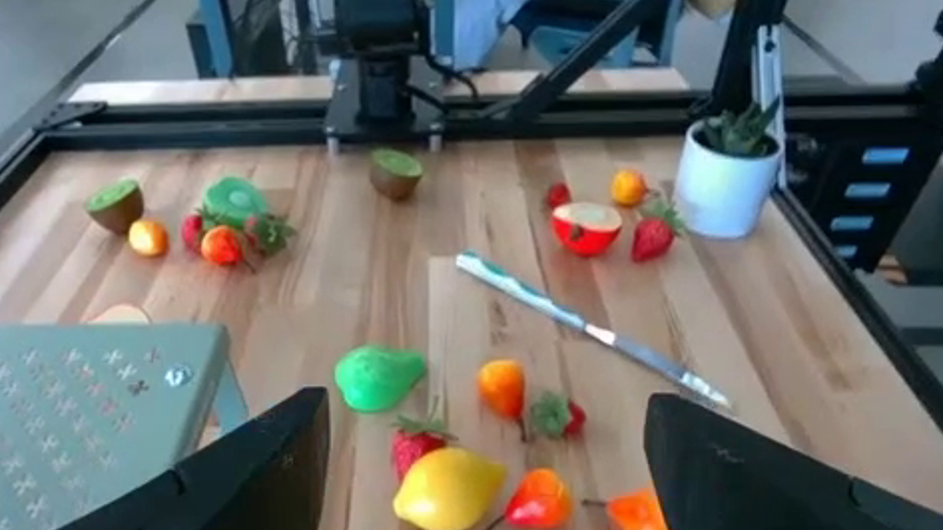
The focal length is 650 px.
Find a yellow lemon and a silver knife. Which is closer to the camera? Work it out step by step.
Yellow lemon: pixel (445, 491), depth ≈ 33.1 cm
Silver knife: pixel (587, 327), depth ≈ 46.2 cm
Comparison: 33.1 < 46.2
Answer: yellow lemon
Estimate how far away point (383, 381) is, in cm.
41.6
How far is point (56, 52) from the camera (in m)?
3.35
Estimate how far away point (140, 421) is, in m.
0.22
